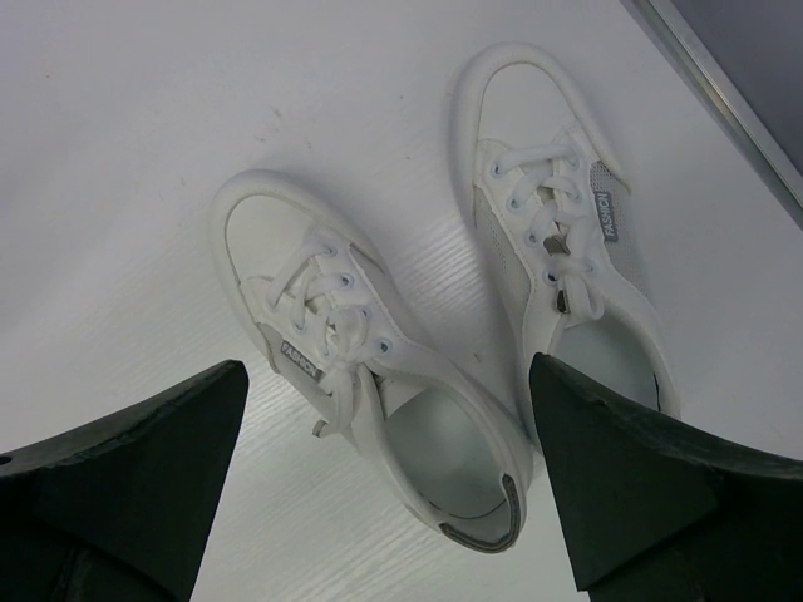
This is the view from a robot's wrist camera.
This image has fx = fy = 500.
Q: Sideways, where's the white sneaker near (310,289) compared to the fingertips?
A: 4.0 cm to the left.
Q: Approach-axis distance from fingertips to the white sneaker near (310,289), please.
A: About 7.9 cm.
